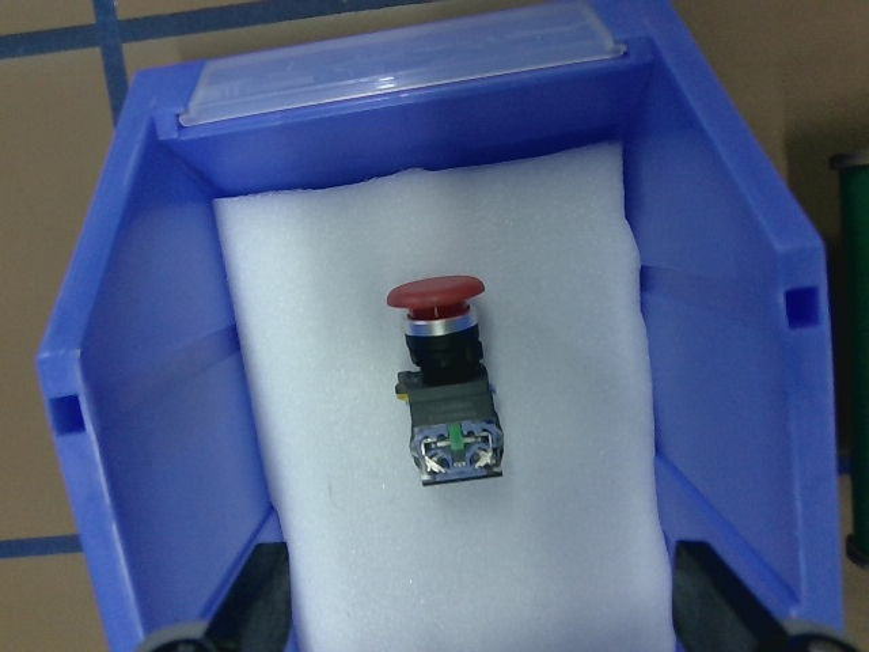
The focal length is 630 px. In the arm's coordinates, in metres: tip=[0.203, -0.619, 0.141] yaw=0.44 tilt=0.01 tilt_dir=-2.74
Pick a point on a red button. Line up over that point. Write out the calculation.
Red button: at (439, 298)
Going straight down, the gripper lands at: (474, 449)
Gap right in the image: about -0.012 m
Gap up in the image: about 0.061 m
Image right, in the arm's axes = (cos(yaw), sin(yaw)) = (cos(0.44), sin(0.44)) = (0.905, 0.426)
Image up, in the arm's axes = (-sin(yaw), cos(yaw)) = (-0.426, 0.905)
Move = gap right * image right + gap up * image up = -0.012 * (0.905, 0.426) + 0.061 * (-0.426, 0.905) = (-0.037, 0.050) m
Goal = tip + move = (0.203, -0.619) + (-0.037, 0.050) = (0.166, -0.569) m
Distance to move = sqrt((-0.037)^2 + 0.050^2) = 0.062 m
Lined up before the move (within 0.02 m)? 0.062 >= 0.02, so no
